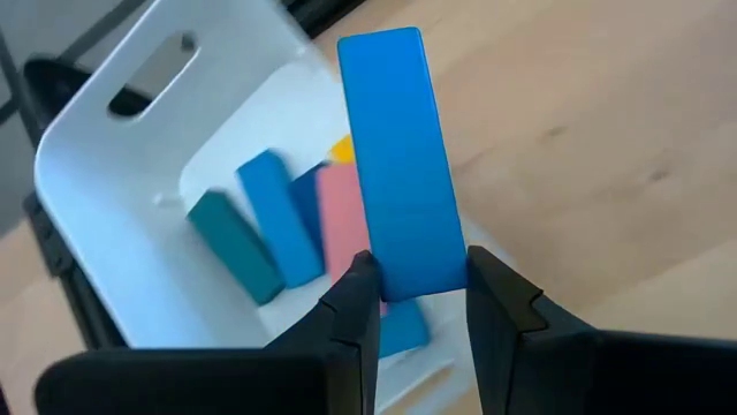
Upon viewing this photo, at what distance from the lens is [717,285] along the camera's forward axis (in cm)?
17.1

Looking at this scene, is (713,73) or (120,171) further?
(120,171)

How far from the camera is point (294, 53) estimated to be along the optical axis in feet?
0.741

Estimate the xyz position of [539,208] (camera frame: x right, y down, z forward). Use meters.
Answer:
(0.086, -0.002, 0.192)

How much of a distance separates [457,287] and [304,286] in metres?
0.145

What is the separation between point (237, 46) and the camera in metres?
0.197

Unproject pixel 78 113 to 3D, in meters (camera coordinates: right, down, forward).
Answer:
(-0.137, -0.046, 0.173)

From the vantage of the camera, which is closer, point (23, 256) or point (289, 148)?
point (289, 148)

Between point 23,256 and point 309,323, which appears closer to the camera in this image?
point 309,323

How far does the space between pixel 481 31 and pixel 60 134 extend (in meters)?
0.218

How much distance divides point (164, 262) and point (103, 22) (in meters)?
1.666

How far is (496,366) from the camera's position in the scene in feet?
0.228

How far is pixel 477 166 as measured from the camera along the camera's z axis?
0.658 feet

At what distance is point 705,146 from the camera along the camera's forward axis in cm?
17.4

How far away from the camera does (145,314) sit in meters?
0.168

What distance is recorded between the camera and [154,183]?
22.9cm

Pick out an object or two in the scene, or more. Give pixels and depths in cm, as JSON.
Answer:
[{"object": "pink block", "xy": [348, 226], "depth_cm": 18.2}, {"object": "white bin", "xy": [105, 163], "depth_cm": 19.7}, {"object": "thin blue bar", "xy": [400, 163], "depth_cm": 9.7}]

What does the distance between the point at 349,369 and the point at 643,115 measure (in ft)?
0.649
